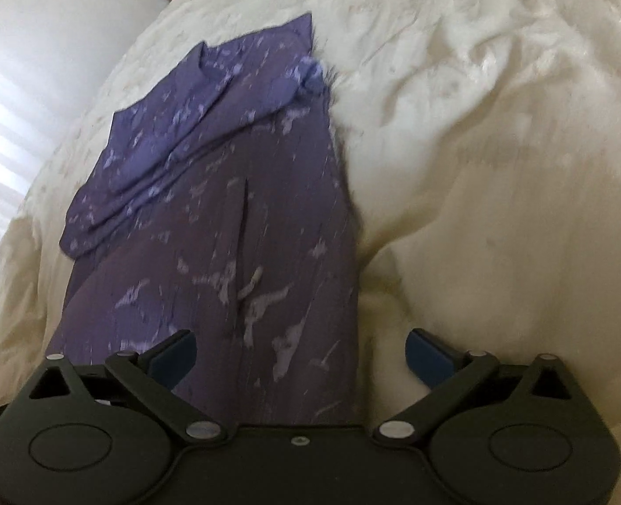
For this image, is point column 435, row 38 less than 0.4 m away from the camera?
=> Yes.
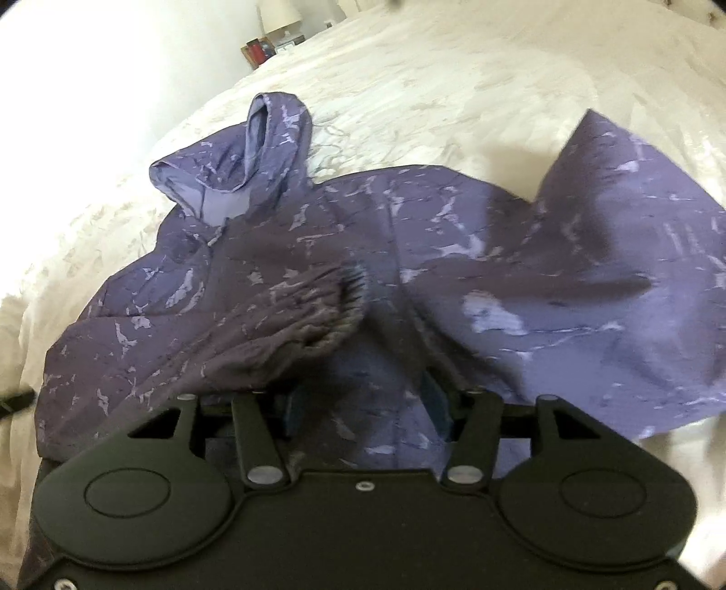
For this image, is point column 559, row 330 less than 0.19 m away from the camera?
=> Yes.
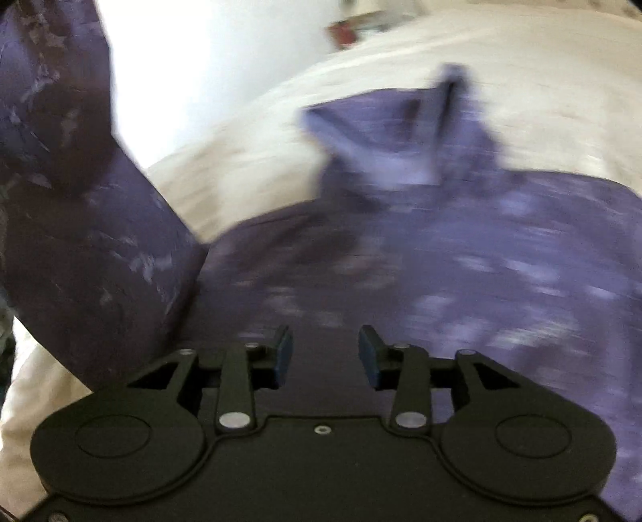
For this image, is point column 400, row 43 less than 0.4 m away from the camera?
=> No.
